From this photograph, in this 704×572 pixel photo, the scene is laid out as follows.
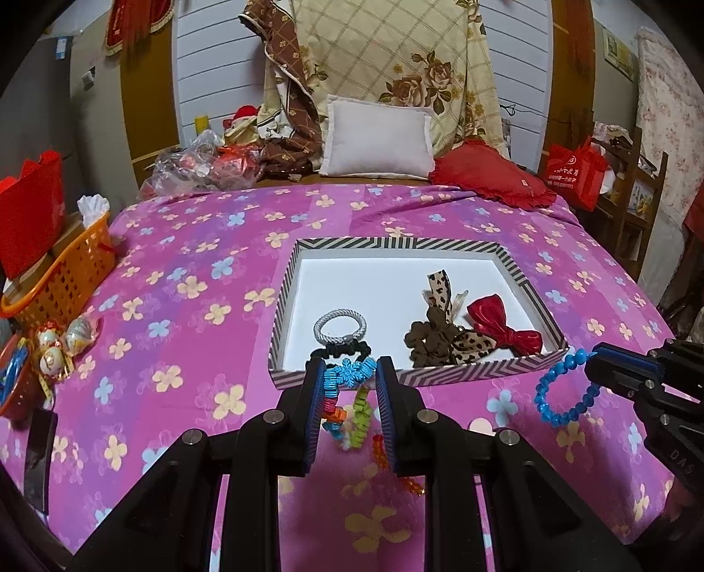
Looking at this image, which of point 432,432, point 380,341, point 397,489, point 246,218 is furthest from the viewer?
point 246,218

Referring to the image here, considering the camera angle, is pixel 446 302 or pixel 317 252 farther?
pixel 317 252

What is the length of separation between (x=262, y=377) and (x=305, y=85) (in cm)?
94.6

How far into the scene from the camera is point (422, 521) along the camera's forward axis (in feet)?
0.501

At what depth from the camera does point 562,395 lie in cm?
22.6

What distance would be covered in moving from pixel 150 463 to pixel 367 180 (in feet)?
2.931

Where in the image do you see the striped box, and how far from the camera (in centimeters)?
(409,377), 23.4 centimeters

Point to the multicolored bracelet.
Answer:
(348, 398)

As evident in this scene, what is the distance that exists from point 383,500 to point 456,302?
23.3 cm

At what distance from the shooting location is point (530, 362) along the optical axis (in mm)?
236

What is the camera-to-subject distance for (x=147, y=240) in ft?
1.578

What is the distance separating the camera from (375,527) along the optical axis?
0.151m

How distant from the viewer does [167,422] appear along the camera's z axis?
0.205m

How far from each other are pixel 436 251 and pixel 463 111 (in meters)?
0.817

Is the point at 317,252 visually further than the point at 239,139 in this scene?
No

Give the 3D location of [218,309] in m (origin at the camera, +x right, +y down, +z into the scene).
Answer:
(-0.178, 0.018, 0.328)

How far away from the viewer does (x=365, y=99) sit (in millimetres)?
865

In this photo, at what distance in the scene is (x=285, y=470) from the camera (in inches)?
2.58

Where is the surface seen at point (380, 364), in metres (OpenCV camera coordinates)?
(0.012, 0.030, 0.114)
